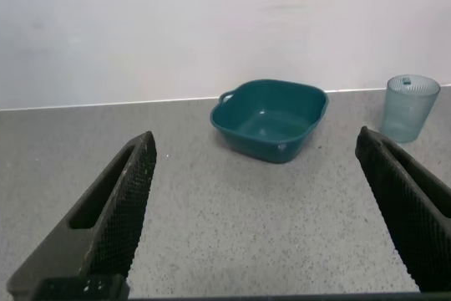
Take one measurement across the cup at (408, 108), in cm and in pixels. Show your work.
Real span ≈ 8.1 cm
Edges: (385, 96), (426, 117)
Span in pixels = √((426 - 385)² + (117 - 96)²) = 46 px
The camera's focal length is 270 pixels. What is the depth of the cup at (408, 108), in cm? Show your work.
Depth = focal length × real span / span in pixels = 270 × 8.1 / 46 = 47.5 cm
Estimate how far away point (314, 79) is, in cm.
69.9
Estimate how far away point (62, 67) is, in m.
0.751
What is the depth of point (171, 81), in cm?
74.8
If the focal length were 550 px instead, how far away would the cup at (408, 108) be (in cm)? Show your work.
Depth = focal length × real span / span in pixels = 550 × 8.1 / 46 = 96.8 cm
